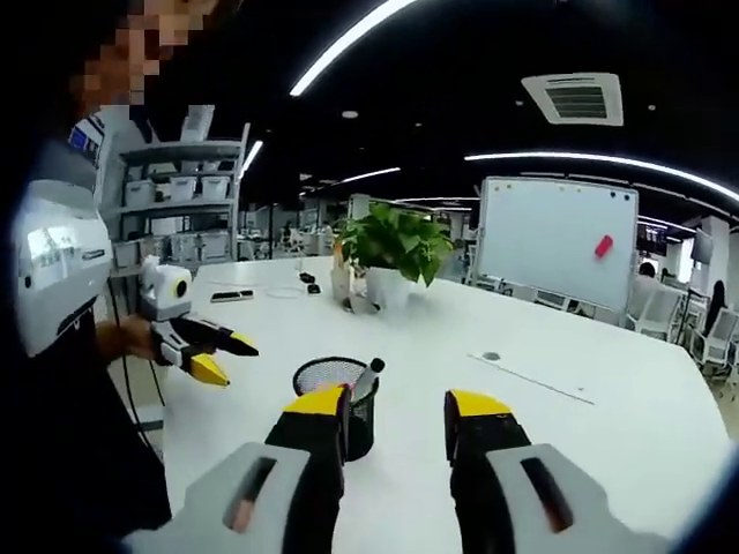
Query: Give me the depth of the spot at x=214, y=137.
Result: 299.9cm
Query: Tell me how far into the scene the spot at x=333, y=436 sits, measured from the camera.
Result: 7.0cm
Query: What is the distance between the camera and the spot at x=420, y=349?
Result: 52.8cm
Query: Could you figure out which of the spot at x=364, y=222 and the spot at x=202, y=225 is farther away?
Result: The spot at x=202, y=225
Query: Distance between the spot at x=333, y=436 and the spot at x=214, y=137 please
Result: 499.4cm
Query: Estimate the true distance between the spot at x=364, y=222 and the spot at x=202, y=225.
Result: 394.9cm
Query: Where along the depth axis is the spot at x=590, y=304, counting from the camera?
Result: 91.3cm
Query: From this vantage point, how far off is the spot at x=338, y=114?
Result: 317.4cm
